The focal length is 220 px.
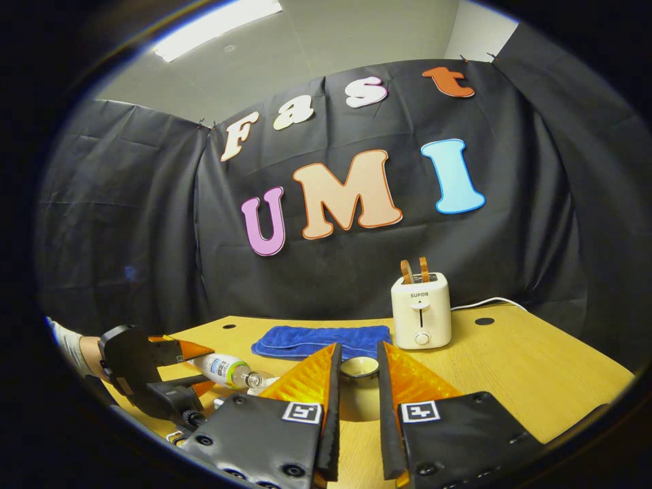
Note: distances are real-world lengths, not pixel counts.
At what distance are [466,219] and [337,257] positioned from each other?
481 mm

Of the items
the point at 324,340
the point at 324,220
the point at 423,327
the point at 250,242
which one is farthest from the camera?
the point at 250,242

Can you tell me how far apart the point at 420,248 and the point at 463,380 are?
0.509 metres

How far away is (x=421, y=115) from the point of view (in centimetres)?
68.2

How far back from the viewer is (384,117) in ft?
2.499

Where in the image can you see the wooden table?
[536,367]

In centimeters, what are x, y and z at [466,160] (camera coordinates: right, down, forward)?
(46.7, -33.8, 58.0)

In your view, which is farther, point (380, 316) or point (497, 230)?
point (380, 316)

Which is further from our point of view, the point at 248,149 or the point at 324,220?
the point at 248,149

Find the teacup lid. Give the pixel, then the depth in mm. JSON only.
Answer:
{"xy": [359, 367], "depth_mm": 111}

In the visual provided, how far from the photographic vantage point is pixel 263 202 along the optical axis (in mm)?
963

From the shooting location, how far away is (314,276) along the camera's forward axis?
836 mm

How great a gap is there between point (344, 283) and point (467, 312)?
0.448 m

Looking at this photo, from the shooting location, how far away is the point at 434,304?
37.7cm

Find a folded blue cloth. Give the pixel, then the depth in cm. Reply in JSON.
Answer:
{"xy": [322, 339], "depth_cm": 47.1}

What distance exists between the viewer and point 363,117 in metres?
0.806

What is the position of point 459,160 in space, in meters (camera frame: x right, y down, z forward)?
(0.447, -0.339, 0.595)

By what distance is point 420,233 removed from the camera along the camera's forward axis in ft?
2.191

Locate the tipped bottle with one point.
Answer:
(223, 370)

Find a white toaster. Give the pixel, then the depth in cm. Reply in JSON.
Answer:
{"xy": [422, 312], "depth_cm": 38.7}

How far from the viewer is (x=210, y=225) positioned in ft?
3.537

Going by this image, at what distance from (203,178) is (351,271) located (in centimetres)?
111.8
